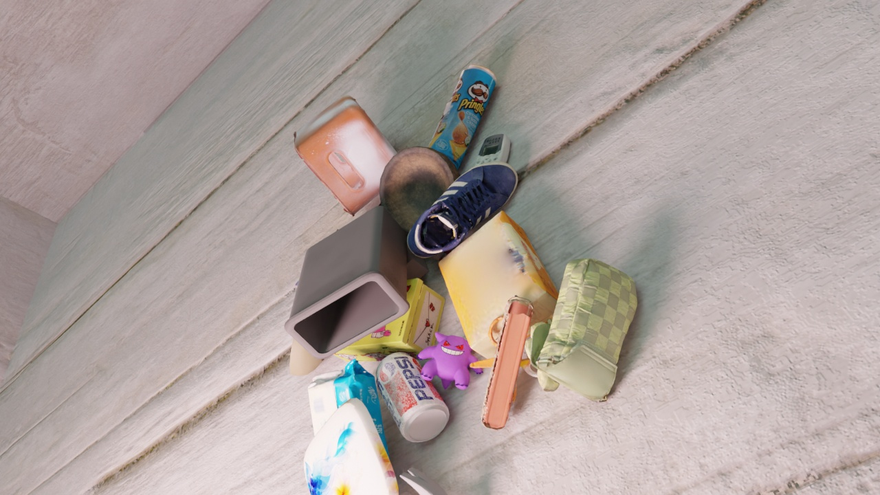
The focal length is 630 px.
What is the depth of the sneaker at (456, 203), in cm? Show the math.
Edges: (410, 251), (511, 166)
Physical span across the view ≈ 22.0 cm
Span in pixels = √((511 - 410)² + (251 - 166)²) = 132 px
Depth = focal length × physical span / span in pixels = 630 × 22.0 / 132 = 105.0 cm
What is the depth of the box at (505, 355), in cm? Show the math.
Edges: (523, 298), (492, 428)
Physical span across the view ≈ 18.4 cm
Span in pixels = √((523 - 492)² + (428 - 298)²) = 134 px
Depth = focal length × physical span / span in pixels = 630 × 18.4 / 134 = 86.5 cm
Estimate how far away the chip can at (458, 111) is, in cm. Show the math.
Edges: (486, 67), (447, 157)
Physical span across the view ≈ 19.7 cm
Span in pixels = √((486 - 447)² + (157 - 67)²) = 98 px
Depth = focal length × physical span / span in pixels = 630 × 19.7 / 98 = 126.6 cm
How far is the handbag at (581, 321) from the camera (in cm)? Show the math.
Edges: (595, 259), (555, 390)
Physical span across the view ≈ 18.2 cm
Span in pixels = √((595 - 555)² + (390 - 259)²) = 137 px
Depth = focal length × physical span / span in pixels = 630 × 18.2 / 137 = 83.7 cm
